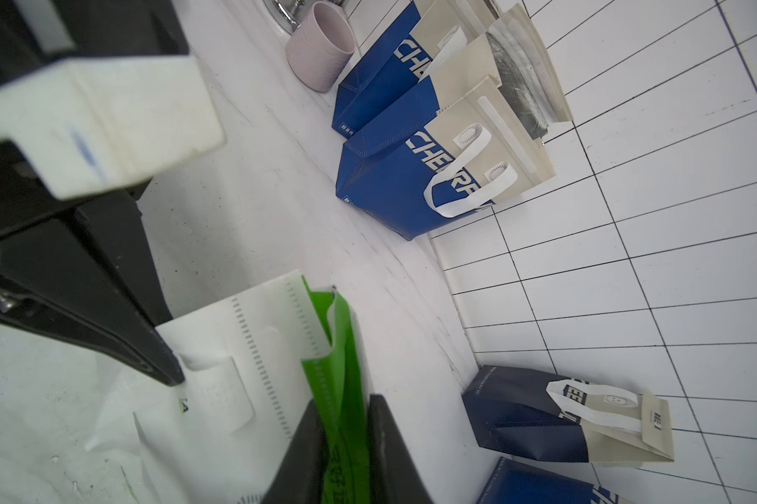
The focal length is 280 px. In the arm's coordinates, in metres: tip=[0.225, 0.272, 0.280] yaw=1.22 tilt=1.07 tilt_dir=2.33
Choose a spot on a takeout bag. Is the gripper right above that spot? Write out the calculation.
Takeout bag: at (424, 166)
Going straight down, the gripper lands at: (349, 412)
Gap right in the picture ≈ 0.212 m
Gap up in the picture ≈ 0.279 m
Picture right, in the arm's axes = (cos(yaw), sin(yaw)) = (cos(1.22), sin(1.22)) = (0.344, 0.939)
Picture up, in the arm's axes = (-sin(yaw), cos(yaw)) = (-0.939, 0.344)
Move = gap right × picture right + gap up × picture up = 0.212 × (0.344, 0.939) + 0.279 × (-0.939, 0.344) = (-0.189, 0.295) m
New position = tip + move = (0.225, 0.272) + (-0.189, 0.295) = (0.036, 0.567) m
Distance to move = √((-0.189)² + 0.295²) = 0.350 m
Lined up (within 0.02 m)? 0.350 ≥ 0.02, so no
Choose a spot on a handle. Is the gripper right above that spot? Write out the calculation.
Handle: at (483, 195)
Going straight down, the gripper lands at: (349, 412)
Gap right in the picture ≈ 0.302 m
Gap up in the picture ≈ 0.256 m
Picture right, in the arm's axes = (cos(yaw), sin(yaw)) = (cos(1.22), sin(1.22)) = (0.344, 0.939)
Picture up, in the arm's axes = (-sin(yaw), cos(yaw)) = (-0.939, 0.344)
Move = gap right × picture right + gap up × picture up = 0.302 × (0.344, 0.939) + 0.256 × (-0.939, 0.344) = (-0.136, 0.372) m
New position = tip + move = (0.225, 0.272) + (-0.136, 0.372) = (0.089, 0.644) m
Distance to move = √((-0.136)² + 0.372²) = 0.396 m
Lined up (within 0.02 m)? 0.396 ≥ 0.02, so no
